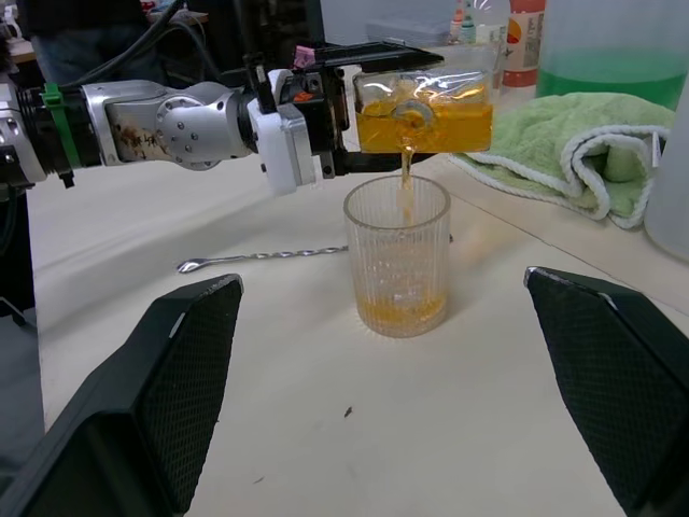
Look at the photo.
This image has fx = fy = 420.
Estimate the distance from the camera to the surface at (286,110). 0.26 metres
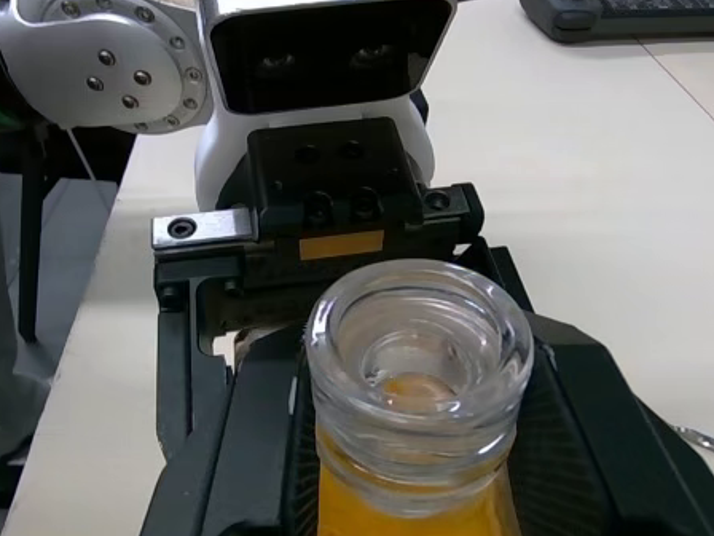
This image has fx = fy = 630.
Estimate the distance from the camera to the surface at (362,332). 0.09 metres
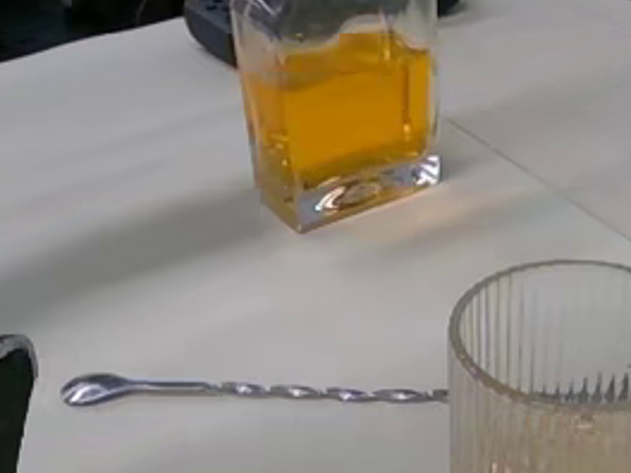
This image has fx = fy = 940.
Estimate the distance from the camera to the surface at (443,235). 0.47 metres
